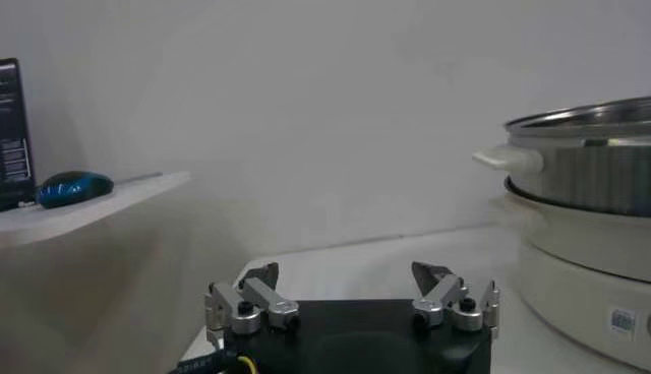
the surface at (451, 241) depth from viewpoint ... 628 mm
farther of the surface at (164, 182) and the surface at (394, 239) ... the surface at (394, 239)
the surface at (135, 223) depth from viewpoint ... 709 mm
camera range to the surface at (343, 214) ... 687 mm
the surface at (631, 17) observed depth ... 575 mm
the surface at (63, 81) camera depth ... 657 mm
